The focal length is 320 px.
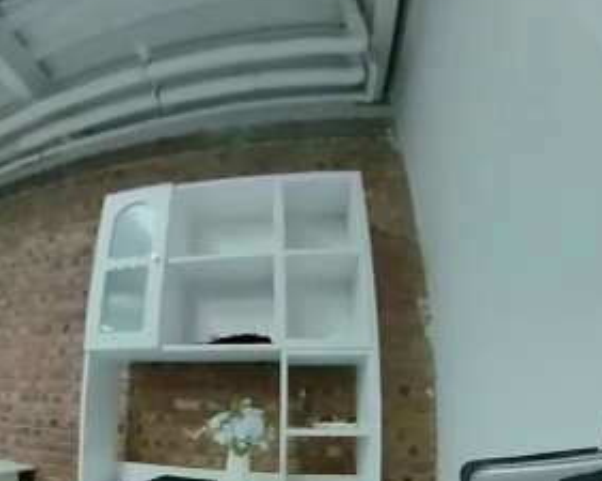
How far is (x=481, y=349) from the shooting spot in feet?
3.026

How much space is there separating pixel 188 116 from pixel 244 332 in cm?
115.8

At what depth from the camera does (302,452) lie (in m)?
1.008

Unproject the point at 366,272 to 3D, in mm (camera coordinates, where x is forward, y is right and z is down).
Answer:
(1046, 205, 95)

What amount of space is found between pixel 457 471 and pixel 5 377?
206.0cm

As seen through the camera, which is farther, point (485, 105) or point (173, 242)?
point (173, 242)

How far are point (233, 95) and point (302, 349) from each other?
1.315 m

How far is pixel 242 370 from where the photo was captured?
115.3 centimetres

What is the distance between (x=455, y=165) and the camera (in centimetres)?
116.1

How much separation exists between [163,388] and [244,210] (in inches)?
31.75

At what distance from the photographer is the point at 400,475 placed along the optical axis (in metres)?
1.005

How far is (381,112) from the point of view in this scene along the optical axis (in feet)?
6.033

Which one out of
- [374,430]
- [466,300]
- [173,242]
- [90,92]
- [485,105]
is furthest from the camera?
[90,92]

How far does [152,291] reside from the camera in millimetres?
987

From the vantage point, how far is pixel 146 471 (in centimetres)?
87.8

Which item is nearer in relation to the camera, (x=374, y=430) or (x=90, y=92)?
(x=374, y=430)

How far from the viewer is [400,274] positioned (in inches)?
54.63

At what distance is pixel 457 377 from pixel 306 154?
1.194 metres

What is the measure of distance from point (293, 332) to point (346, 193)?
0.563m

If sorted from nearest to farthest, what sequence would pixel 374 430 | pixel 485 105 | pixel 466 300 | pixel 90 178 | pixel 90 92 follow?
pixel 374 430 < pixel 485 105 < pixel 466 300 < pixel 90 92 < pixel 90 178

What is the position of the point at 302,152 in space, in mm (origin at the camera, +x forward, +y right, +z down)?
(1689, 11, -433)

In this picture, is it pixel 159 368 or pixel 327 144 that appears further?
pixel 327 144

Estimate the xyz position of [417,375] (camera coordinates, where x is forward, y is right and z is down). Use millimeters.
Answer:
(1193, 475, 494)
